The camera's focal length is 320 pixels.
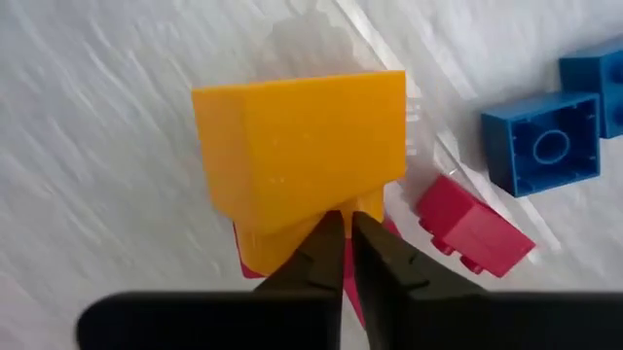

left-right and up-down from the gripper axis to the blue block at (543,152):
7.9 cm right / 2.1 cm up
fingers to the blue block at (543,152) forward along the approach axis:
2.1 cm
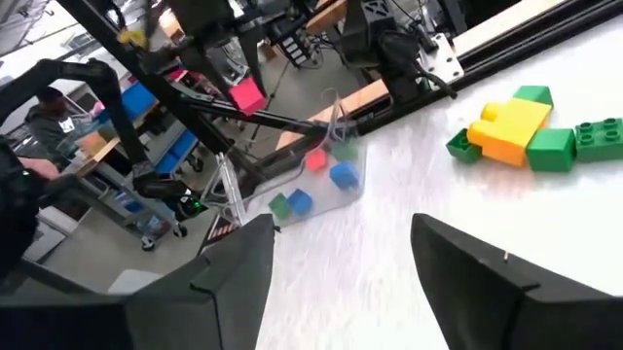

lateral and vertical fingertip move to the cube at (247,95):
8.6 cm left / 1.1 cm up
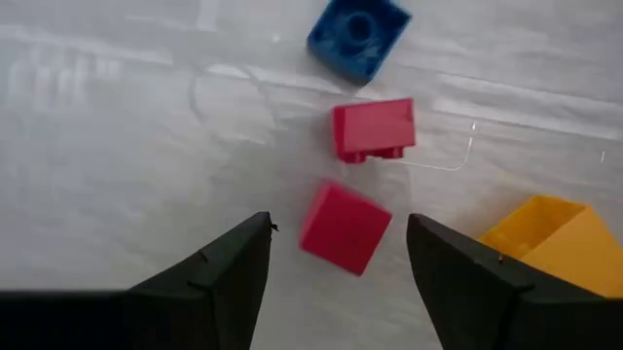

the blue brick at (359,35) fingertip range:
8.4 cm
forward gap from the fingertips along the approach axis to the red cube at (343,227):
2.1 cm
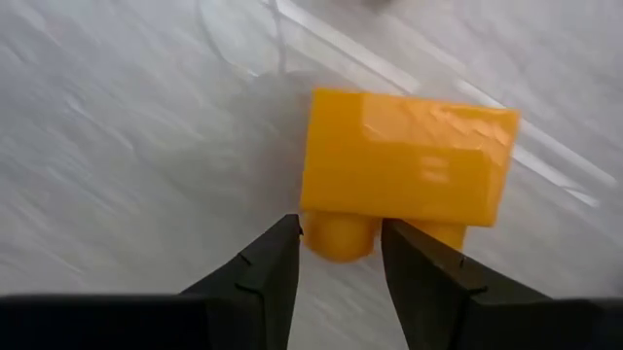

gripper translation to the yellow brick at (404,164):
1.7 cm right / 2.5 cm up / 0.6 cm back
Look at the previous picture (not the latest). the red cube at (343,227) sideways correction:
0.3 cm right
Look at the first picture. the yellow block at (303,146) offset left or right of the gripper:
1.3 cm left
